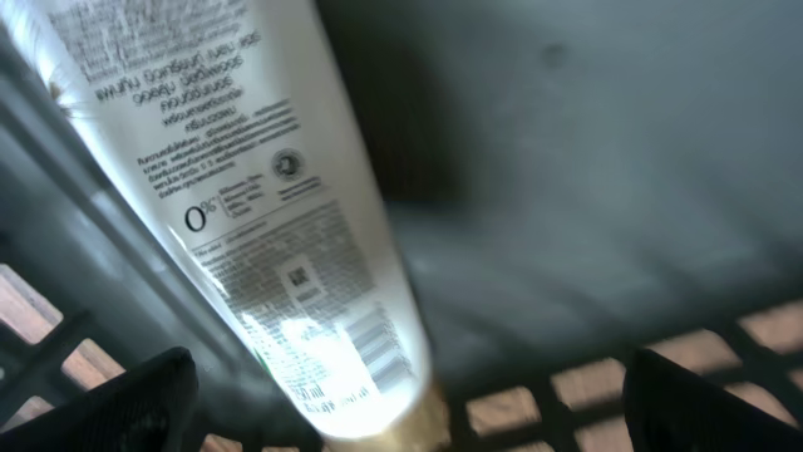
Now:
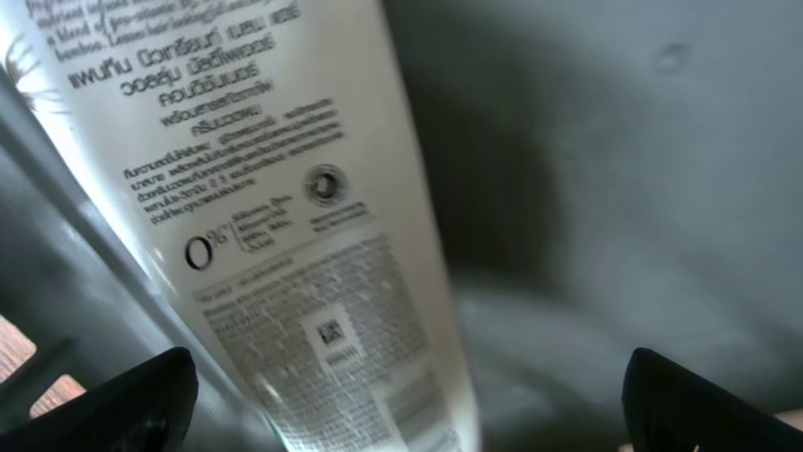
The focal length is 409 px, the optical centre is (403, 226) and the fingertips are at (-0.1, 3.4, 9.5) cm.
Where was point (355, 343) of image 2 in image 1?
[319, 285]
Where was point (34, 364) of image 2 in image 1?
[62, 328]
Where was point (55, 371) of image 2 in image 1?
[80, 334]
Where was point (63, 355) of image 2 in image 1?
[85, 323]
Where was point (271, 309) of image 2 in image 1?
[252, 260]
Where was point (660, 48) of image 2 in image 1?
[543, 47]
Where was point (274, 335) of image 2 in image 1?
[255, 280]
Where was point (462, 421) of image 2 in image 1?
[408, 343]
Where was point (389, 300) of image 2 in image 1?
[343, 251]
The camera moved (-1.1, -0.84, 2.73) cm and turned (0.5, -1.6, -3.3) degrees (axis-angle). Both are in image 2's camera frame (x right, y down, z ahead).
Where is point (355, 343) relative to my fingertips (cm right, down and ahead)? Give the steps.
In image 1: (319, 285)
Lens distortion: small
With the camera's turn undone = (319, 285) rotated by (-0.5, 1.6, 3.3) degrees = (327, 284)
Parallax in y = 284 - 343 = -59 px
Pixels from centre = 284 - 226 = 58 px
Depth = (focal length * move down - pixels from centre * move ahead) / parallax = (409 * (-0.84) - 58 * 2.73) / (-59) = (-343.56 - 158.34) / (-59) = -501.9 / (-59) = 8.5 cm
Right of the camera = (x - centre x) * depth / focal length = (355 - 403) * 8.5 / 409 = -1.0 cm
Down from the camera = (y - centre y) * depth / focal length = (343 - 226) * 8.5 / 409 = 2.4 cm
From the fingertips = (right, down, depth) - fingertips = (-1.0, 2.4, 8.5) - (-0.1, 3.4, 9.5) = (-0.9, -1.0, -1.0) cm
Between the fingers? maybe
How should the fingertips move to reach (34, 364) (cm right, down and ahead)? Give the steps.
In image 1: (62, 328)
Lens distortion: small
With the camera's turn undone = (62, 328) rotated by (-0.5, 1.6, 3.3) degrees = (75, 310)
Parallax in y = 310 - 364 = -54 px
Pixels from centre = 310 - 226 = 84 px
Depth = (focal length * move down - pixels from centre * move ahead) / parallax = (409 * (-0.84) - 84 * 2.73) / (-54) = (-343.56 - 229.32) / (-54) = -572.88 / (-54) = 10.6 cm
Right of the camera = (x - centre x) * depth / focal length = (34 - 403) * 10.6 / 409 = -9.6 cm
Down from the camera = (y - centre y) * depth / focal length = (364 - 226) * 10.6 / 409 = 3.6 cm
From the fingertips = (right, down, depth) - fingertips = (-9.6, 3.6, 10.6) - (-0.1, 3.4, 9.5) = (-9.5, 0.2, 1.1) cm
Between the fingers? no
